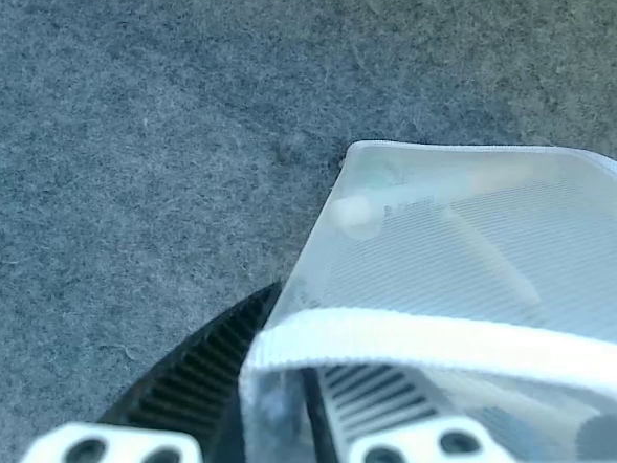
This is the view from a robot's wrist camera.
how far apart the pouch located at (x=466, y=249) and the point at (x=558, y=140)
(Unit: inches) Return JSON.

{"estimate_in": 4.1}

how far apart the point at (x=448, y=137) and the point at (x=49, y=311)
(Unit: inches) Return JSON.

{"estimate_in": 10.1}

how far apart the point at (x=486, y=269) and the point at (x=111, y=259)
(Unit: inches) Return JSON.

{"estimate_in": 8.3}

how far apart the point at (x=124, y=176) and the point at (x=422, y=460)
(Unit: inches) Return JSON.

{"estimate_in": 10.0}

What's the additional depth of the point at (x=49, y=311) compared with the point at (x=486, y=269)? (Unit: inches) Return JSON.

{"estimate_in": 1.7}

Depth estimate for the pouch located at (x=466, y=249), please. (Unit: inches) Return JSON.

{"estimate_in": 9.4}

